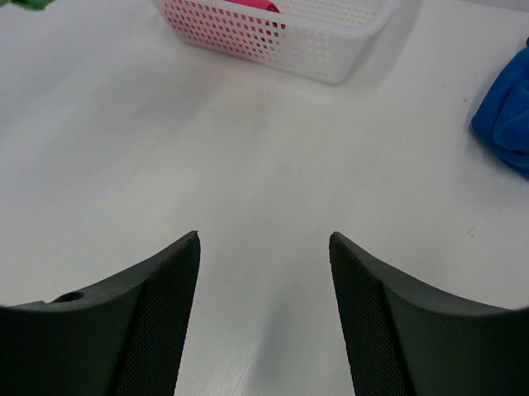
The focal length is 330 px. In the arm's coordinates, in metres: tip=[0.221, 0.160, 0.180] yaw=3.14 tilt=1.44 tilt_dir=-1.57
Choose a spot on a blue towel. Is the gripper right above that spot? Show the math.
Blue towel: pixel (506, 124)
Spot straight below the gripper: (284, 320)
Offset right in the picture ≈ 0.233 m
Offset up in the picture ≈ 0.175 m
Picture right, in the arm's axes = (cos(yaw), sin(yaw)) = (cos(3.14), sin(3.14)) = (-1.000, 0.002)
Picture up, in the arm's axes = (-sin(yaw), cos(yaw)) = (-0.002, -1.000)
Move = offset right × picture right + offset up × picture up = 0.233 × (-1.000, 0.002) + 0.175 × (-0.002, -1.000) = (-0.233, -0.175) m
Target = tip + move = (0.221, 0.160) + (-0.233, -0.175) = (-0.012, -0.015) m
Length of the move = √((-0.233)² + (-0.175)²) = 0.291 m
Lined up (within 0.02 m)? 0.291 ≥ 0.02, so no
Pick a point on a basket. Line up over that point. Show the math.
Basket: pixel (314, 49)
Spot straight below the gripper: (284, 320)
Offset right in the picture ≈ 0.048 m
Offset up in the picture ≈ 0.292 m
Picture right, in the arm's axes = (cos(yaw), sin(yaw)) = (cos(3.14), sin(3.14)) = (-1.000, 0.002)
Picture up, in the arm's axes = (-sin(yaw), cos(yaw)) = (-0.002, -1.000)
Move = offset right × picture right + offset up × picture up = 0.048 × (-1.000, 0.002) + 0.292 × (-0.002, -1.000) = (-0.049, -0.292) m
Target = tip + move = (0.221, 0.160) + (-0.049, -0.292) = (0.172, -0.132) m
Length of the move = √((-0.049)² + (-0.292)²) = 0.296 m
Lined up already (within 0.02 m)? 0.296 ≥ 0.02, so no
